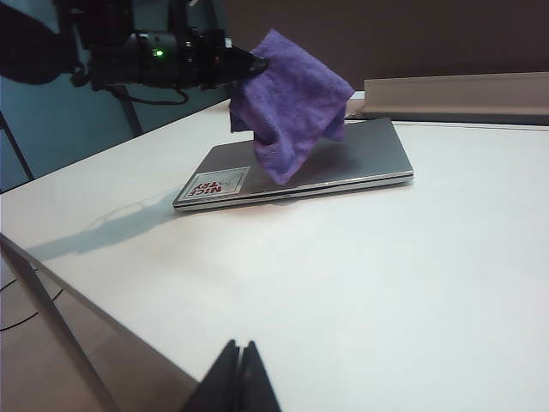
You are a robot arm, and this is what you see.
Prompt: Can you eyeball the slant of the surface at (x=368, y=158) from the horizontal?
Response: 1 degree

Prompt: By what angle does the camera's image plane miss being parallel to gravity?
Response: 27 degrees

